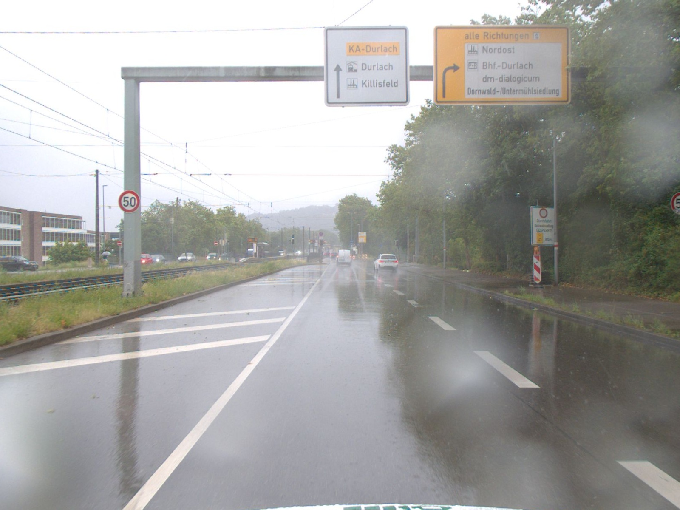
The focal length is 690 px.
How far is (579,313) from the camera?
17.0m

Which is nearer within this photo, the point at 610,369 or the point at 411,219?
the point at 411,219

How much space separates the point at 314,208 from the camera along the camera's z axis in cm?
1864

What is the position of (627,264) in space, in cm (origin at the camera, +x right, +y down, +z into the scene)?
(990, 33, 2332)

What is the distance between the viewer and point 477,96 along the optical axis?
59.5ft

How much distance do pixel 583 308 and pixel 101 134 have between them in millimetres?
13354

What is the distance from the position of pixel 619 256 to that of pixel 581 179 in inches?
193

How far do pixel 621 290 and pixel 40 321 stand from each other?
18.6 m

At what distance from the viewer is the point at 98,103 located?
717 inches

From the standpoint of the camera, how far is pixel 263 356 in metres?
10.3

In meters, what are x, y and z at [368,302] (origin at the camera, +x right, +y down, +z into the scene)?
(0.79, 1.24, 18.73)

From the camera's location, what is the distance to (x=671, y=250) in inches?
828

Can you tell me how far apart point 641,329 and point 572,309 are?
4.47 metres

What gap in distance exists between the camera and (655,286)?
70.1 feet

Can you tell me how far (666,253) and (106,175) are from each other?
54.9 ft

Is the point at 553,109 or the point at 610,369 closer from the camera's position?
the point at 553,109

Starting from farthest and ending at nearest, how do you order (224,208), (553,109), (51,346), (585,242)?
1. (585,242)
2. (224,208)
3. (553,109)
4. (51,346)

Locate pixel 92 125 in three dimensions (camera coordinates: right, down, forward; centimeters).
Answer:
(-652, -324, 1826)

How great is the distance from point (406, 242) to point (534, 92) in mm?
5119

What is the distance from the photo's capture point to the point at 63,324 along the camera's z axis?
12128mm

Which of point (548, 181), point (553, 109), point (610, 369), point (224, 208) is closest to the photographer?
point (553, 109)

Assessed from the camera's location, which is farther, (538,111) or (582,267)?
(582,267)

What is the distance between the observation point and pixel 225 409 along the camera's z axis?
6.82m
